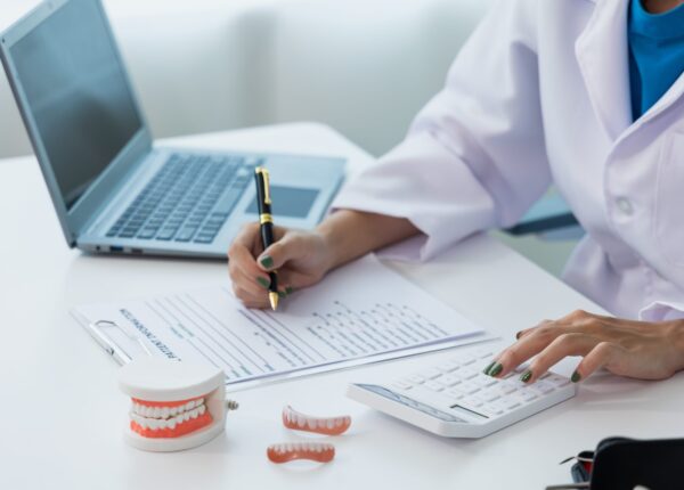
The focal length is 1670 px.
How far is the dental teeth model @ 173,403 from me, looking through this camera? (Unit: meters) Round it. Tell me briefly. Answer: Close to 1.3 meters.
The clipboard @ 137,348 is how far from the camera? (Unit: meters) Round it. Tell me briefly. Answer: The depth is 1.5 meters.
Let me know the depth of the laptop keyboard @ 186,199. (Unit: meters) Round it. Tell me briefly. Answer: 1.8 meters or so.
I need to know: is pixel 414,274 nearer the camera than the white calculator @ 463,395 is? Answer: No
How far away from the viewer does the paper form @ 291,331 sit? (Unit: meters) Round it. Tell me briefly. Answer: Approximately 1.5 meters.
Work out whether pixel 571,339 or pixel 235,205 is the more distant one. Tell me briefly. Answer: Pixel 235,205 lies farther out.
